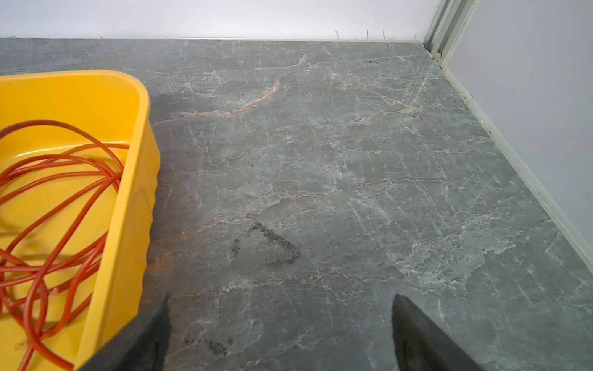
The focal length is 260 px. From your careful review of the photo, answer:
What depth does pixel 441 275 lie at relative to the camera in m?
0.191

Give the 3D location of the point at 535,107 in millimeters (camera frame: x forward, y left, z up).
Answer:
(292, -259, 80)

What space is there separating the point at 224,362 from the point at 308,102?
0.231m

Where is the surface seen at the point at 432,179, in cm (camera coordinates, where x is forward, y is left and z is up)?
(23.7, -12.0, 0.6)

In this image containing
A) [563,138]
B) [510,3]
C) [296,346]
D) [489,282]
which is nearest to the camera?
[296,346]

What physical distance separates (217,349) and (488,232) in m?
0.211

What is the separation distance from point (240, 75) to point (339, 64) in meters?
0.129

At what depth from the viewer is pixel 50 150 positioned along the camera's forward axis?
210 mm

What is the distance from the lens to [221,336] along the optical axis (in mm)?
157

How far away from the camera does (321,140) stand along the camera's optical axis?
0.253 meters

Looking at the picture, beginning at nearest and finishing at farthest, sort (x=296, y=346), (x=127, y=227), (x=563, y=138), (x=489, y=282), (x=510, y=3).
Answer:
1. (x=127, y=227)
2. (x=296, y=346)
3. (x=489, y=282)
4. (x=563, y=138)
5. (x=510, y=3)

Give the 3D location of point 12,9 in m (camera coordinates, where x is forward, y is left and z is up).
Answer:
(0.321, 0.404, 0.233)

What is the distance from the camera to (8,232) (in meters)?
0.173

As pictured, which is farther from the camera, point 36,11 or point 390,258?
point 36,11

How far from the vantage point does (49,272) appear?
0.496 ft

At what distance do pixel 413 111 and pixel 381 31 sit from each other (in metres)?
0.196

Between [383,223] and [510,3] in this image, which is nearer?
[383,223]

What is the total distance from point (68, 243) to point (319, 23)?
39.7cm

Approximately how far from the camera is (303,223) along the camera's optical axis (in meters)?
0.203

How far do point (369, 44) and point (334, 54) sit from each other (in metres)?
0.062

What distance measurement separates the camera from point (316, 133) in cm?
25.8

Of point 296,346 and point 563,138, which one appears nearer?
point 296,346

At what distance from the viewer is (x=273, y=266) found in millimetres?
182
